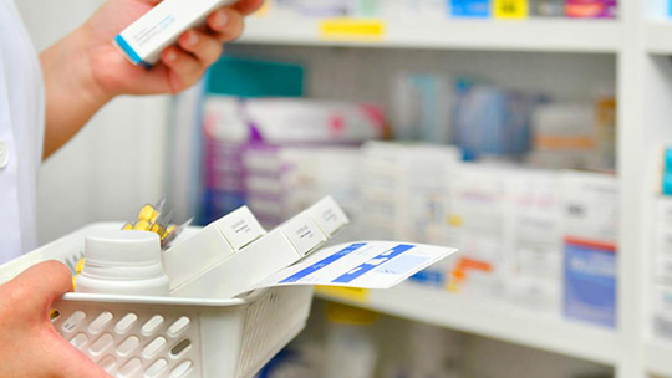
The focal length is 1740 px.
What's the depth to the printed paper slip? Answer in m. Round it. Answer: ~1.1 metres
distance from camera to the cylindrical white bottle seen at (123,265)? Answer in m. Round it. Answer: ~1.2 metres
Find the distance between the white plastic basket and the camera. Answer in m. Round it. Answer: ~1.2 metres
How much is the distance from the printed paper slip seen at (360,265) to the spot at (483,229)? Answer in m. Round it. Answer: ~0.8 metres
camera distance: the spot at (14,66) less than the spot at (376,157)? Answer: Yep
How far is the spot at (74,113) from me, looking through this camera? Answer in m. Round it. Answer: ~1.6 metres
